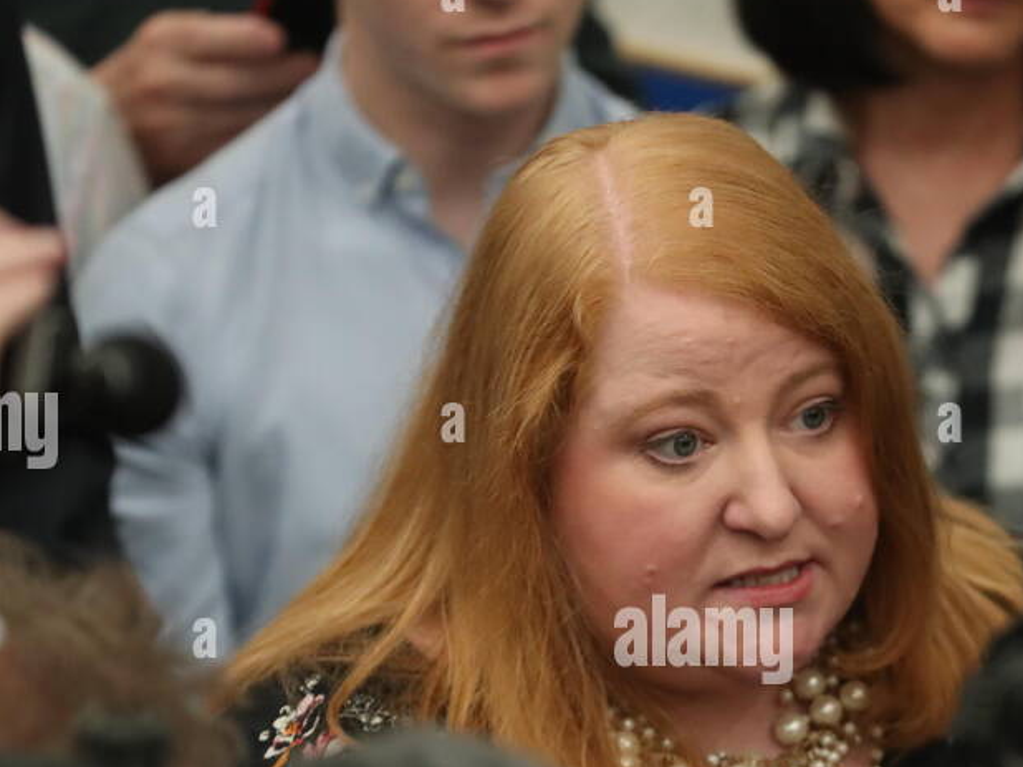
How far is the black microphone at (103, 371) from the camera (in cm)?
139.1
